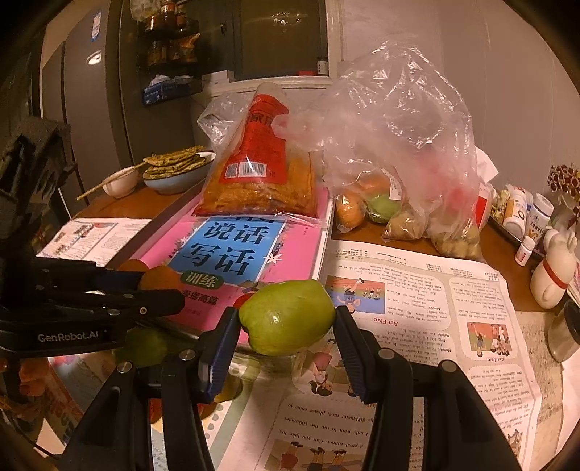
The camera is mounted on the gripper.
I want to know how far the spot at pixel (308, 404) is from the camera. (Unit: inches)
5.0 inches
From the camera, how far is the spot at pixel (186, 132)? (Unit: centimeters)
111.4 centimeters
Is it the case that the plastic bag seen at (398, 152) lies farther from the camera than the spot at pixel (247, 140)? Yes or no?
no
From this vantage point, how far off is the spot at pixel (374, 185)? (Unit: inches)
10.1 inches
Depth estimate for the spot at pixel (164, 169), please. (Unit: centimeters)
41.2 centimeters
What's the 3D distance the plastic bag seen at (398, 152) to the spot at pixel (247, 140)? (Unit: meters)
0.200 meters
